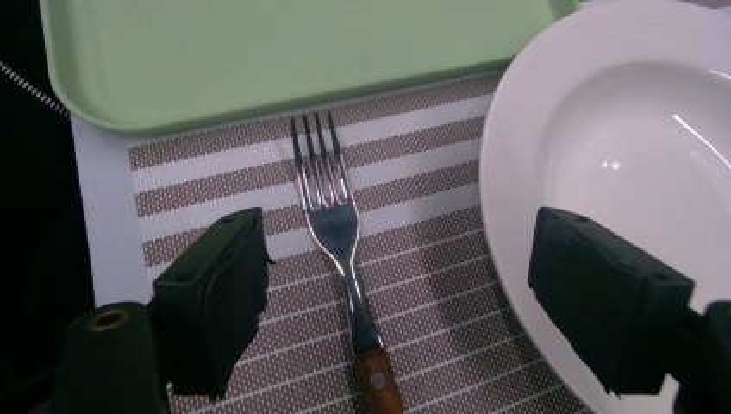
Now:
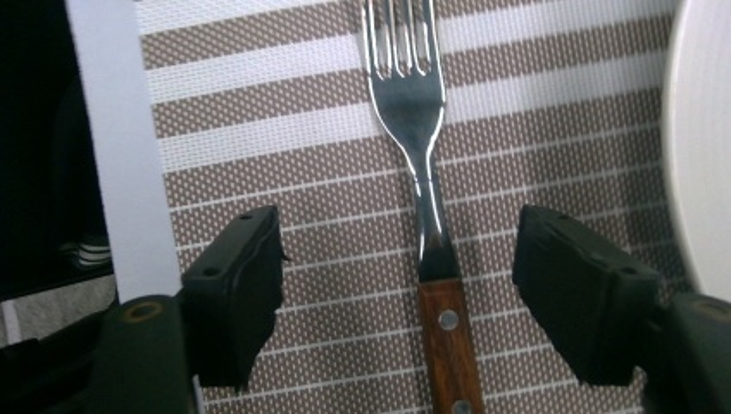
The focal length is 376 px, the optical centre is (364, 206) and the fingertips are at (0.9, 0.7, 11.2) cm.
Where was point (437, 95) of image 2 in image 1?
[353, 218]
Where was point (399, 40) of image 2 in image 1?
[323, 184]
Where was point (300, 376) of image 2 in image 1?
out of view
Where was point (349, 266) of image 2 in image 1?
[301, 350]
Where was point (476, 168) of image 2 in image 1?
[387, 265]
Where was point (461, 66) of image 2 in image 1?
[367, 197]
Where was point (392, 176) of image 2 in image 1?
[327, 278]
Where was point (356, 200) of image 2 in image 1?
[302, 299]
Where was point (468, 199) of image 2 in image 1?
[383, 288]
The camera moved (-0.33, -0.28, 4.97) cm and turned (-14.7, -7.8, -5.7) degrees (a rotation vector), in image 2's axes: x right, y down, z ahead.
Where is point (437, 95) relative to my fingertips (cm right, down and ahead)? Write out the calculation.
Same point in image 1: (353, 218)
Lens distortion: small
Corrected for the turn = (353, 218) rotated by (14.7, 7.8, 5.7) degrees = (409, 121)
Parallax in x = 409 − 437 = -28 px
Pixels from centre = 409 − 364 = 45 px
Depth = (focal length × move right − pixels from centre × move ahead) ÷ parallax = (376 × (-0.33) − 45 × 4.97) ÷ (-28) = (-124.08 − 223.65) ÷ (-28) = -347.73 ÷ (-28) = 12.4 cm
Right of the camera = (x − centre x) × depth ÷ focal length = (437 − 364) × 12.4 ÷ 376 = 2.4 cm
Down from the camera = (y − centre y) × depth ÷ focal length = (95 − 206) × 12.4 ÷ 376 = -3.7 cm
From the fingertips = (right, down, depth) − fingertips = (2.4, -3.7, 12.4) − (0.9, 0.7, 11.2) = (1.5, -4.4, 1.2) cm
Would the fingertips close on that exact spot? no
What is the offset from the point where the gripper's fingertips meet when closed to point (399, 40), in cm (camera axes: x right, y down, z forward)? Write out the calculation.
Same point in image 1: (323, 184)
Lens distortion: small
Corrected for the turn = (323, 184) rotated by (14.7, 7.8, 5.7) degrees = (381, 82)
Parallax in y = 82 − 40 = 42 px
Pixels from centre = 82 − 206 = -124 px
Depth = (focal length × move down − pixels from centre × move ahead) ÷ parallax = (376 × (-0.28) − (-124) × 4.97) ÷ 42 = (-105.28 − (-616.28)) ÷ 42 = 511 ÷ 42 = 12.2 cm
Right of the camera = (x − centre x) × depth ÷ focal length = (399 − 364) × 12.2 ÷ 376 = 1.1 cm
Down from the camera = (y − centre y) × depth ÷ focal length = (40 − 206) × 12.2 ÷ 376 = -5.4 cm
From the fingertips = (right, down, depth) − fingertips = (1.1, -5.4, 12.2) − (0.9, 0.7, 11.2) = (0.2, -6.1, 1.0) cm
Would the fingertips close on that exact spot? no
